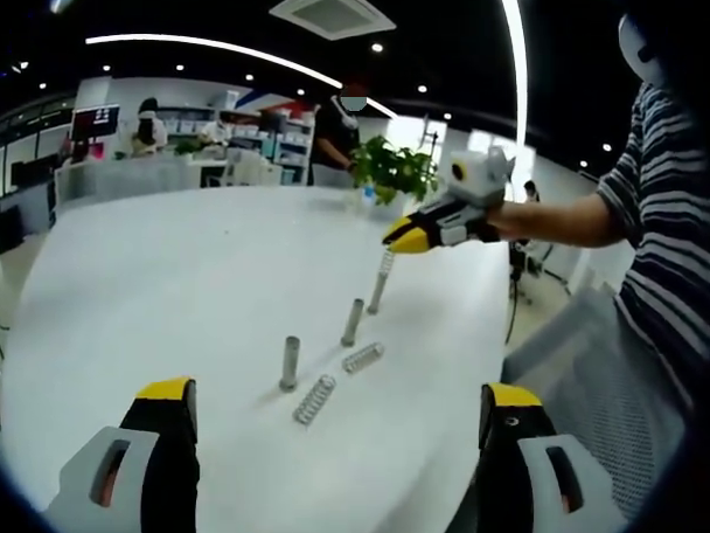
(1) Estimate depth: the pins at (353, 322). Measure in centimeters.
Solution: About 26.4 cm
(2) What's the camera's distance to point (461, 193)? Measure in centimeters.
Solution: About 30.1 cm
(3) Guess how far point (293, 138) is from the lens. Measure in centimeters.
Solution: About 434.1 cm
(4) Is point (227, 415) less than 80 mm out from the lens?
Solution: Nope
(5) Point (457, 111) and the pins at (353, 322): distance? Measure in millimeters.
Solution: About 5065 mm
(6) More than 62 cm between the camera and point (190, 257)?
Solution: Nope
